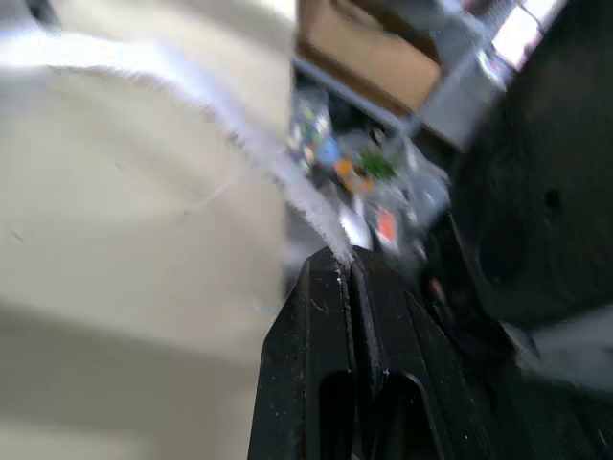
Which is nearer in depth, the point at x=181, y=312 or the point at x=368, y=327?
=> point at x=368, y=327
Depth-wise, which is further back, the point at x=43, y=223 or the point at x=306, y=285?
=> point at x=43, y=223
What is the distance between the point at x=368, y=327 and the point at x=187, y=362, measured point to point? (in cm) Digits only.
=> 6.1
